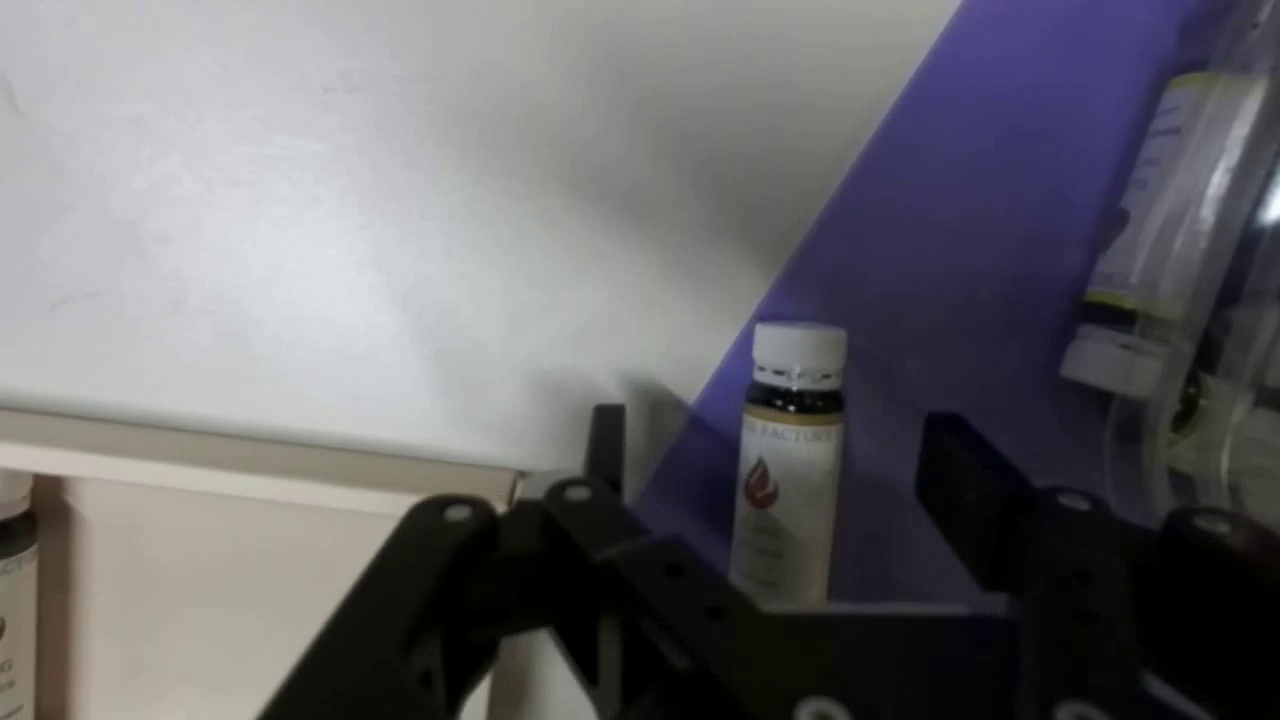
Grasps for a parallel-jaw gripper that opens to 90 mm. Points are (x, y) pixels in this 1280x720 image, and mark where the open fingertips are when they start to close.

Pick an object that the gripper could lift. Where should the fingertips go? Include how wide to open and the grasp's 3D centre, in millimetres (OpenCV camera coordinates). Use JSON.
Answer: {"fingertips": [[690, 446], [866, 448]], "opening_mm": 46, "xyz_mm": [34, 21, 187]}

